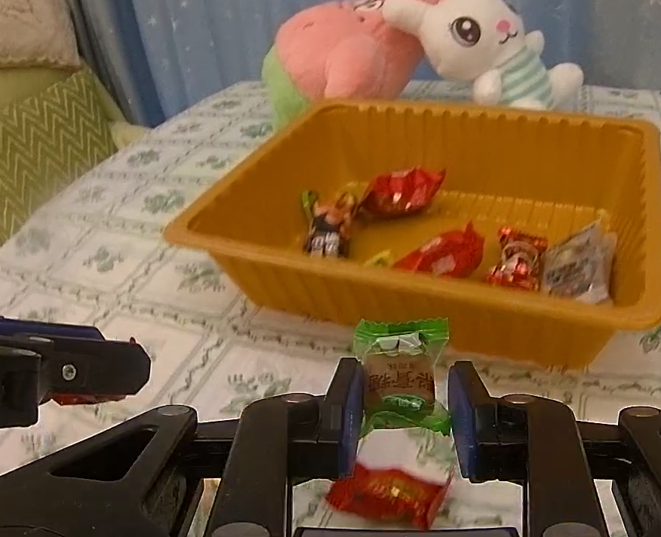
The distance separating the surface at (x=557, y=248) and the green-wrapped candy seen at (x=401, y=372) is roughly 21.6 centimetres.
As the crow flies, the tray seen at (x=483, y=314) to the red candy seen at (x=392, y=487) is 9.1 centimetres.
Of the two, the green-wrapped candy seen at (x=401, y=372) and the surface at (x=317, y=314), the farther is the surface at (x=317, y=314).
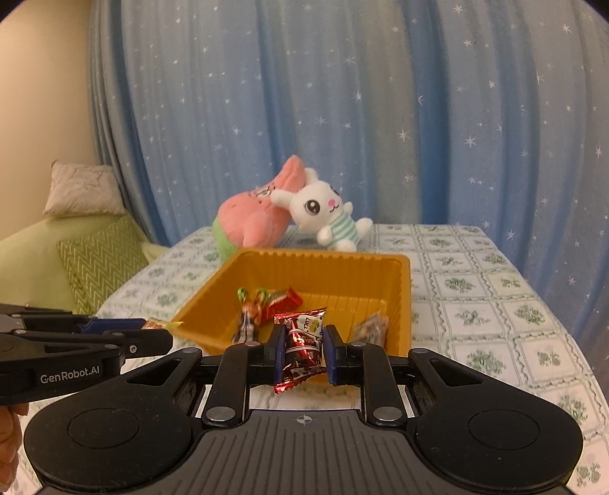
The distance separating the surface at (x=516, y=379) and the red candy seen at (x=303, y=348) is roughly 28.6 centimetres.
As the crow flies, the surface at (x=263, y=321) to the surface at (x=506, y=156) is 68.6 centimetres.
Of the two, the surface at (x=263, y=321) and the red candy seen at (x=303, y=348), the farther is the surface at (x=263, y=321).
